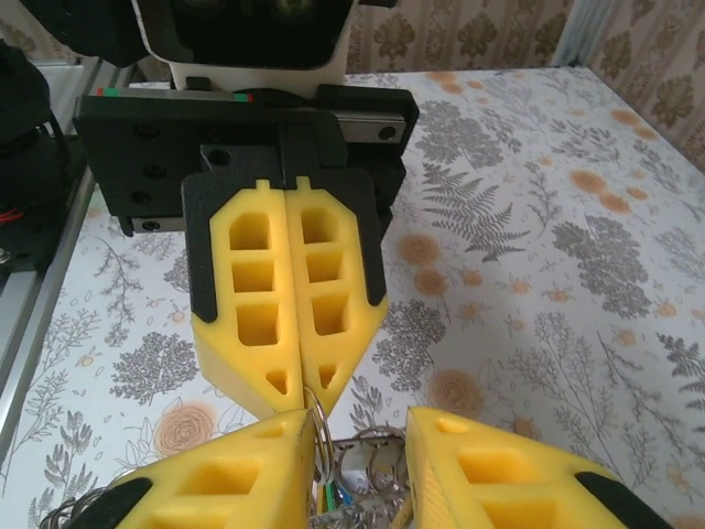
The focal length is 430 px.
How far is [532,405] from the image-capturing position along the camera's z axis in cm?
31.9

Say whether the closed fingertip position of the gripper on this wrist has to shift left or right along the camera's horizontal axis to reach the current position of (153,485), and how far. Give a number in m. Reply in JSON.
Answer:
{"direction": "left", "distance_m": 0.031}

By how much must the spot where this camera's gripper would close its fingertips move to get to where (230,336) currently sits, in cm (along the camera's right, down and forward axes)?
(-3.1, -1.8, 1.0)

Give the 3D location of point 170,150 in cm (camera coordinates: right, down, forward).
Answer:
(-5.4, -3.3, 12.4)

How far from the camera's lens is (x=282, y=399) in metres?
0.103

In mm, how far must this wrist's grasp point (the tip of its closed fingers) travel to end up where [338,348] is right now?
23

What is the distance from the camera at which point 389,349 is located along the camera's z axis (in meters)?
0.344

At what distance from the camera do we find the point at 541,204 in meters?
0.468

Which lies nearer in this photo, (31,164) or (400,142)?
(400,142)

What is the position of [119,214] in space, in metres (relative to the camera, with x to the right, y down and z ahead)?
(-0.078, -0.016, 0.141)

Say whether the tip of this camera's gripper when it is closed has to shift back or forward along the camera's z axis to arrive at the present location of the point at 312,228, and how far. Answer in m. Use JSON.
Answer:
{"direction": "forward", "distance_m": 0.029}

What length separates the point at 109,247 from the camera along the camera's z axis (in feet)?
1.310

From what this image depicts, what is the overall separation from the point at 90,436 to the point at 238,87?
272 mm

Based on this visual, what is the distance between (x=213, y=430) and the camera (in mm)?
296

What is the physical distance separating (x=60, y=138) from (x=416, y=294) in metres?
0.408

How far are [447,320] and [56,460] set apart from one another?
0.980 ft

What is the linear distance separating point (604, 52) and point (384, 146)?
74.6 cm

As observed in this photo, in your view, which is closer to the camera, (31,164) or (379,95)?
(379,95)

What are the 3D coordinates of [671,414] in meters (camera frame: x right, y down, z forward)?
(0.237, 0.113, 0.319)

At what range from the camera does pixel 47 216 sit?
0.408m

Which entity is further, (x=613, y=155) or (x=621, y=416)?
(x=613, y=155)

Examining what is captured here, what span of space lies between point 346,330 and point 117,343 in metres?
0.291

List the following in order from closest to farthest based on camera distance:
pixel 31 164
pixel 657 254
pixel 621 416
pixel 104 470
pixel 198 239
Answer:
pixel 198 239 < pixel 104 470 < pixel 621 416 < pixel 31 164 < pixel 657 254

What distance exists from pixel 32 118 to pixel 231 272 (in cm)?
37.4

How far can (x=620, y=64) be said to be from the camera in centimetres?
67.5

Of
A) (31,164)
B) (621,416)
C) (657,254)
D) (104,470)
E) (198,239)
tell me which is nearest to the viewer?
(198,239)

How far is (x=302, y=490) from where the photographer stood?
0.077m
